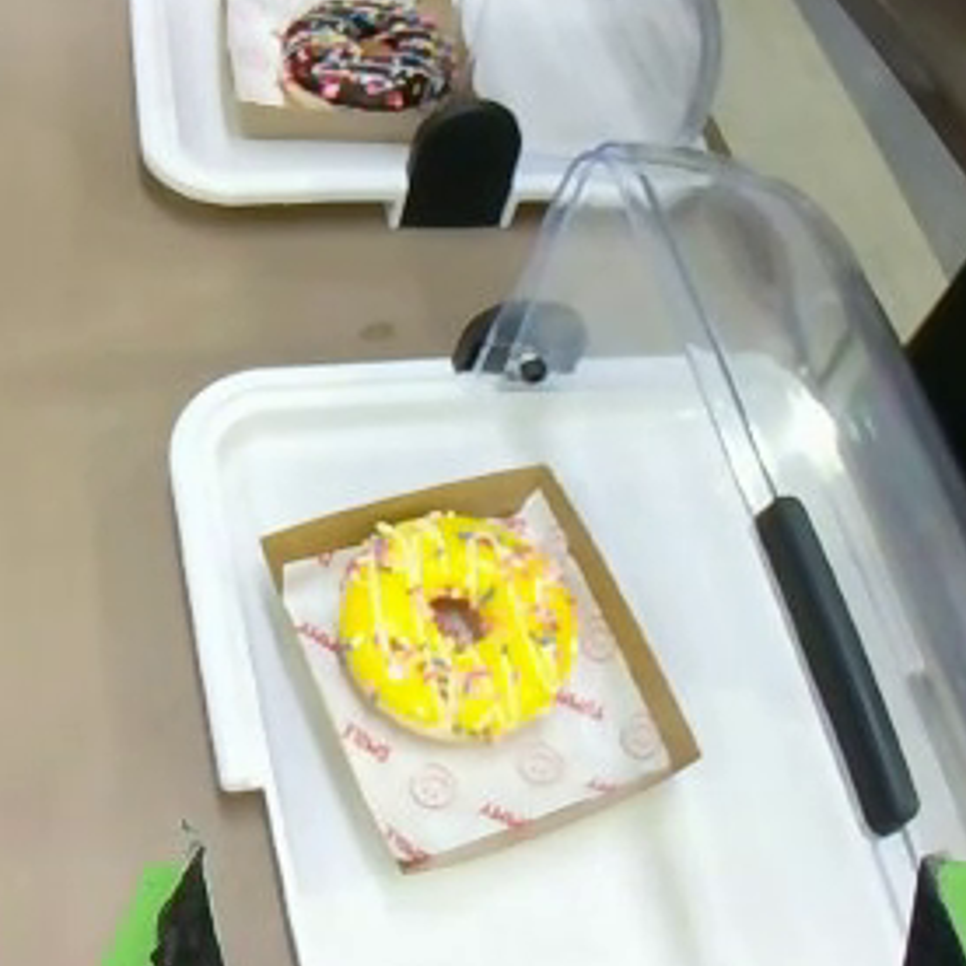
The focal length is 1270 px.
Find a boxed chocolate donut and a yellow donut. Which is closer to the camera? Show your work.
Boxed chocolate donut: pixel (344, 36), depth ≈ 63.1 cm
Yellow donut: pixel (453, 607), depth ≈ 48.6 cm
Comparison: 48.6 < 63.1
Answer: yellow donut
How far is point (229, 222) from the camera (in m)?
0.595
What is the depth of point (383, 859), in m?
0.452
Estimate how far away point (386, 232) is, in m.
0.618
